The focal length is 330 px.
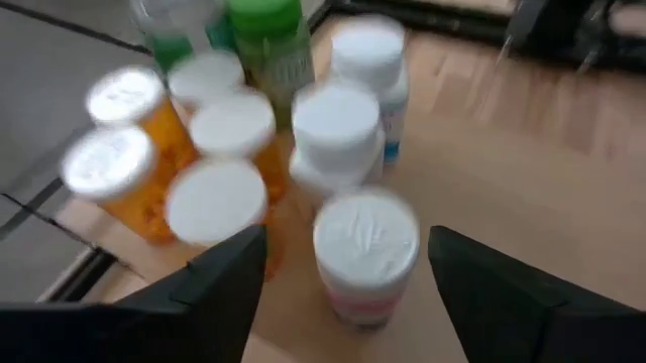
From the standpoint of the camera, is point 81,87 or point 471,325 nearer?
point 471,325

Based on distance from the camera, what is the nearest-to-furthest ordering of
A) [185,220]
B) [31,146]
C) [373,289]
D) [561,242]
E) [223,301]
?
[223,301] < [373,289] < [185,220] < [561,242] < [31,146]

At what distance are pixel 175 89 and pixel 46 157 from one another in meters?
1.664

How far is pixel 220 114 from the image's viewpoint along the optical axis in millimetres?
174

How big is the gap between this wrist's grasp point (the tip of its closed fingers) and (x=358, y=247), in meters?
0.005

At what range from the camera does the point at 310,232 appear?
20.4cm

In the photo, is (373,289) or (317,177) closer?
(373,289)

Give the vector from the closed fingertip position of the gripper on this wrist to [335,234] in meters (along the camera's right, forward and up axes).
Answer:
(-0.006, 0.007, 0.001)

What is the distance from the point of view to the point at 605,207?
193 mm

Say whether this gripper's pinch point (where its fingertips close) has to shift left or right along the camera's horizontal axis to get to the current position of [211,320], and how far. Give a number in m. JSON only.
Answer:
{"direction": "left", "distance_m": 0.033}

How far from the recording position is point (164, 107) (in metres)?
0.191

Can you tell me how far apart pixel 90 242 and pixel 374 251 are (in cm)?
19.9

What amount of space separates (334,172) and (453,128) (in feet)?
0.435

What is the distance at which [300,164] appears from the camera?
6.13 inches

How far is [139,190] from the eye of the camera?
0.164 metres

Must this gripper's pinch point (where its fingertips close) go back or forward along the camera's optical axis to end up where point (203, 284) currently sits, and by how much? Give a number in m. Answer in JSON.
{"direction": "back", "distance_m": 0.045}

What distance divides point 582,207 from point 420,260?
0.105 m

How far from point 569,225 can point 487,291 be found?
0.510 ft

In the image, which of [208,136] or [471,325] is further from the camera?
[208,136]

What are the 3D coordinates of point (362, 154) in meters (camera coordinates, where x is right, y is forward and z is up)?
(0.016, 0.140, 0.012)

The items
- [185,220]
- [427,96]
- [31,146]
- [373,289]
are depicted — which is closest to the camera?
[373,289]

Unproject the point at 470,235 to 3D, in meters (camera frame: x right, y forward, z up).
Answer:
(0.086, 0.192, -0.031)

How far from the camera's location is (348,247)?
0.113m

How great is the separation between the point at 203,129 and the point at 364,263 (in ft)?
0.363

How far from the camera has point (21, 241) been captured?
1149mm

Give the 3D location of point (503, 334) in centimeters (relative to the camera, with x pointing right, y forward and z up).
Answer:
(3.9, 7.0, -3.3)

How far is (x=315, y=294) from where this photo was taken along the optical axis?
18.3 cm
